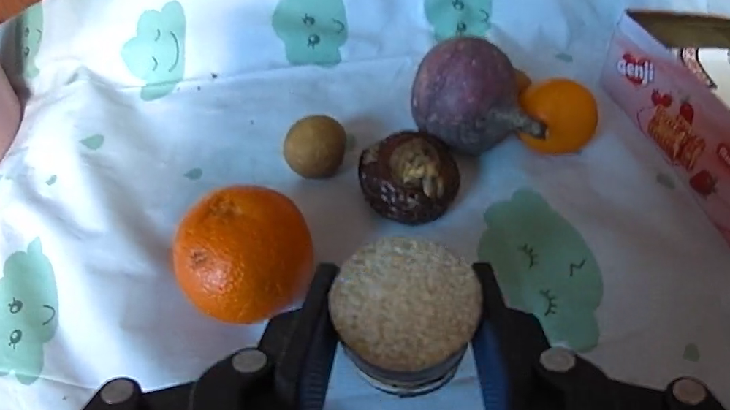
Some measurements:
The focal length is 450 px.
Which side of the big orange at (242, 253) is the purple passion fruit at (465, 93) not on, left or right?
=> left
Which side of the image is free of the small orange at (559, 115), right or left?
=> left
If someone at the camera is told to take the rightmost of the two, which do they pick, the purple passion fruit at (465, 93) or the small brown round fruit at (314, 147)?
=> the purple passion fruit
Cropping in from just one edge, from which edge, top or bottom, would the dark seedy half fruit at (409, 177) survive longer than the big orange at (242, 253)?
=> bottom
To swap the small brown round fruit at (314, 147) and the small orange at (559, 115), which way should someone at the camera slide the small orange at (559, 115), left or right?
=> left
